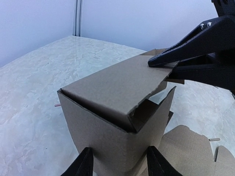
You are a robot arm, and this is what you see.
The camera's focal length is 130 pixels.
Input: What's the left-right separation from the fingertips to the paper box seen at (110, 91), in inches?
Output: left 0.2 inches
Input: For pointing straight at the paper box seen at (110, 91), is the needed shift up or down in the camera frame?
Output: up
